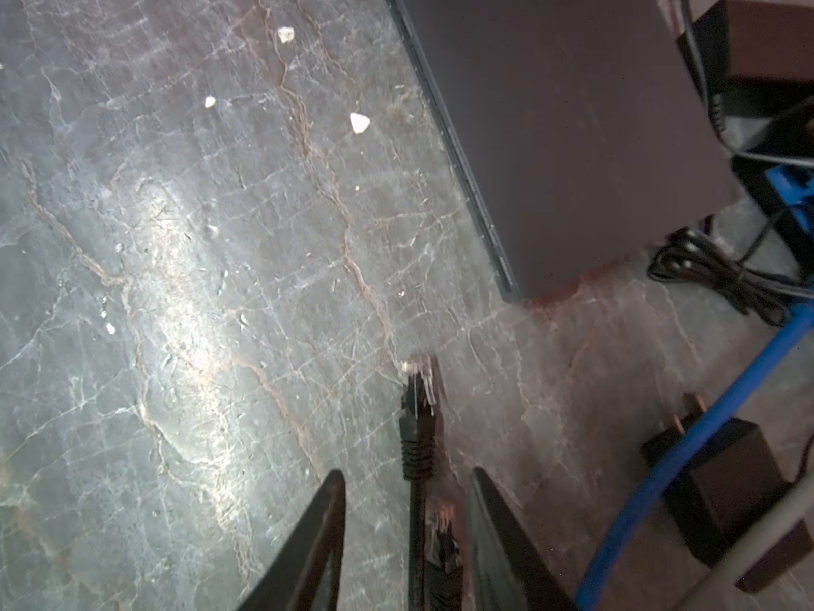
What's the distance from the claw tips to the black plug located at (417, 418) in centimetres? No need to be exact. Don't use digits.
four centimetres
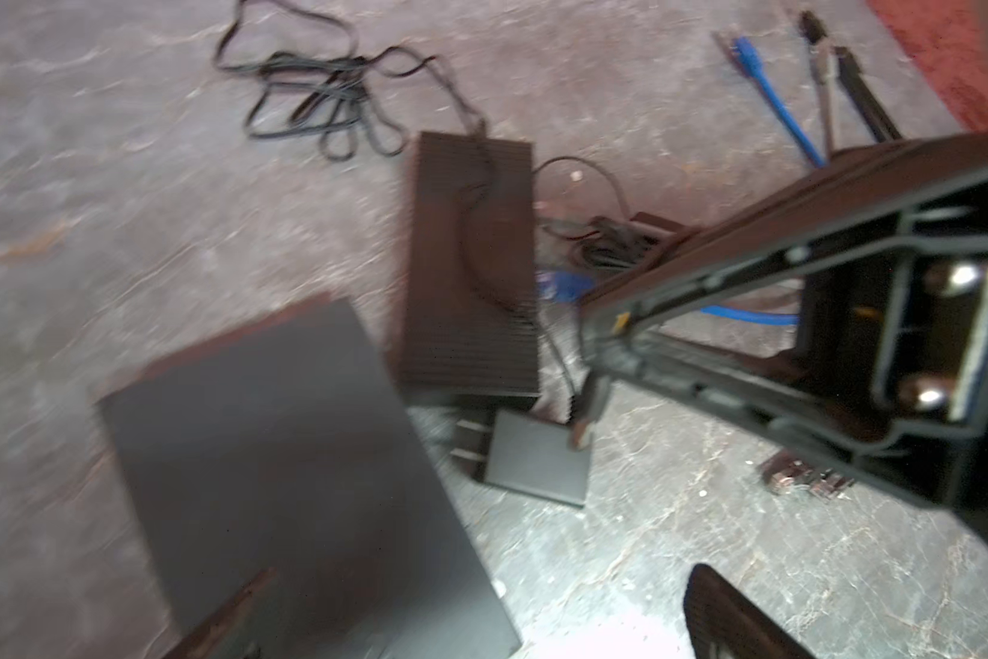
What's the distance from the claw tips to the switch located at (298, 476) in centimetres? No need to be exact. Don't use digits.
ten centimetres
